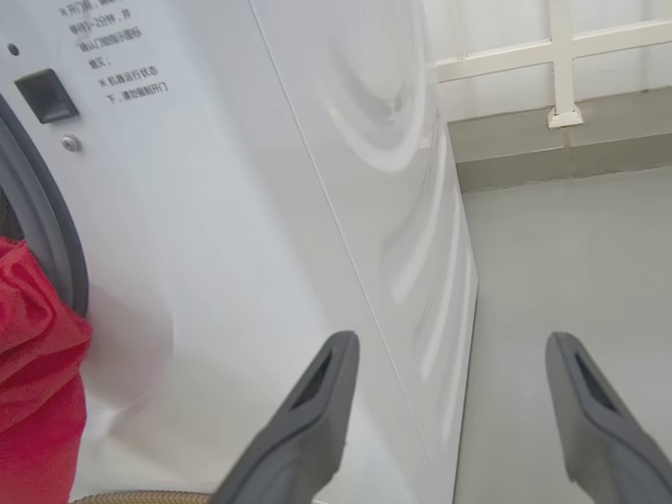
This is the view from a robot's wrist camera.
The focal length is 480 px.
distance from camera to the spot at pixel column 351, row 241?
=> 300 millimetres
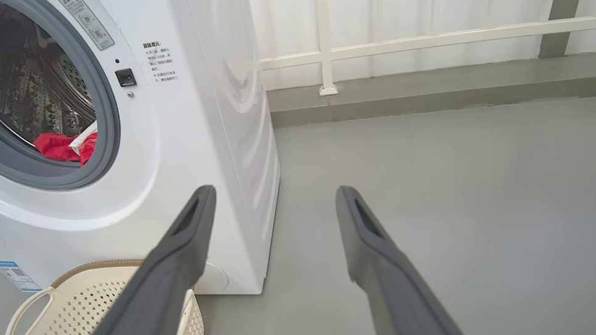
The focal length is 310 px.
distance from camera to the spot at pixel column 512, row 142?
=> 920 millimetres
